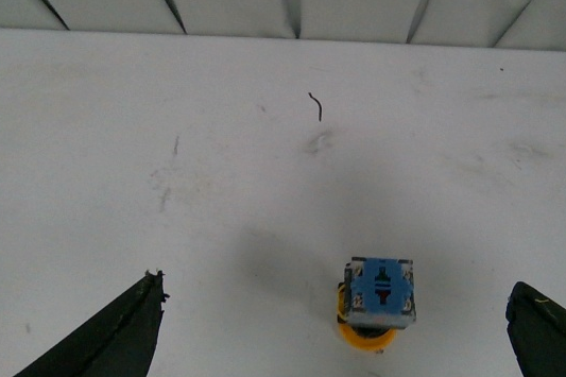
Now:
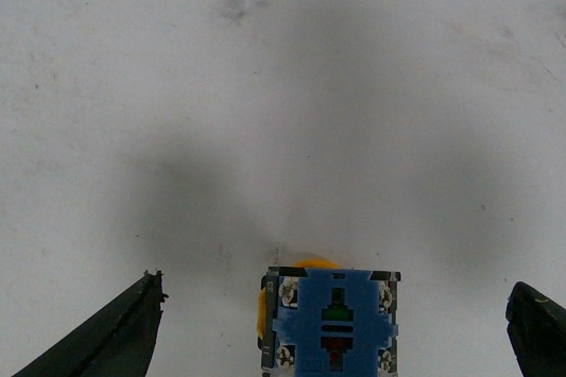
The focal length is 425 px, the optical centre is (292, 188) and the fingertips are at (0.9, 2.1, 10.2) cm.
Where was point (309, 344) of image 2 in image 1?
[369, 292]
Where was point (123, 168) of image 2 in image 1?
[247, 236]
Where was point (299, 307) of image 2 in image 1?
[363, 275]
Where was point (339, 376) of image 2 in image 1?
[384, 307]
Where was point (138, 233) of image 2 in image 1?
[256, 273]
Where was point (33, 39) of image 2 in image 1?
[197, 165]
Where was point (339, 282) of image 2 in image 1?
[382, 264]
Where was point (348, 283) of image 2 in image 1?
[387, 264]
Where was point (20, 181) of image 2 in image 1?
[187, 242]
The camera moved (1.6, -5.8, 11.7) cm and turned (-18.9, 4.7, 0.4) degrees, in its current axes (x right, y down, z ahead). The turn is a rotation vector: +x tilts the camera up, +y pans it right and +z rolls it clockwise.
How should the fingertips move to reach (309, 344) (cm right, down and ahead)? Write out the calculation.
Same point in image 1: (369, 292)
Lens distortion: small
With the camera's turn undone = (369, 292) rotated by (18.9, -4.7, -0.4) degrees = (332, 149)
Parallax in y = 149 − 344 = -195 px
Pixels from centre = 149 − 188 = -39 px
Depth = (focal length × move down − pixels from centre × move ahead) / parallax = (425 × (-5.8) − (-39) × 11.7) / (-195) = (-2465 − (-456.3)) / (-195) = -2008.7 / (-195) = 10.3 cm
Right of the camera = (x − centre x) × depth / focal length = (309 − 292) × 10.3 / 425 = 0.4 cm
Down from the camera = (y − centre y) × depth / focal length = (344 − 188) × 10.3 / 425 = 3.8 cm
Offset = (right, down, depth) − fingertips = (0.4, 3.8, 10.3) − (0.9, 2.1, 10.2) = (-0.5, 1.7, 0.1) cm
Between the fingers? maybe
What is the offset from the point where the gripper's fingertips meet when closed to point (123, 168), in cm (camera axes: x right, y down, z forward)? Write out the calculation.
Same point in image 1: (247, 236)
Lens distortion: small
With the camera's turn undone = (247, 236) rotated by (18.9, -4.7, -0.4) degrees = (210, 94)
Parallax in x = 210 − 123 = 87 px
Pixels from centre = 210 − 292 = -82 px
Depth = (focal length × move right − pixels from centre × move ahead) / parallax = (425 × 1.6 − (-82) × 11.7) / 87 = (680 − (-959.4)) / 87 = 1639.4 / 87 = 18.8 cm
Right of the camera = (x − centre x) × depth / focal length = (123 − 292) × 18.8 / 425 = -7.5 cm
Down from the camera = (y − centre y) × depth / focal length = (168 − 188) × 18.8 / 425 = -0.9 cm
Offset = (right, down, depth) − fingertips = (-7.5, -0.9, 18.8) − (0.9, 2.1, 10.2) = (-8.4, -3.0, 8.6) cm
Between the fingers? no
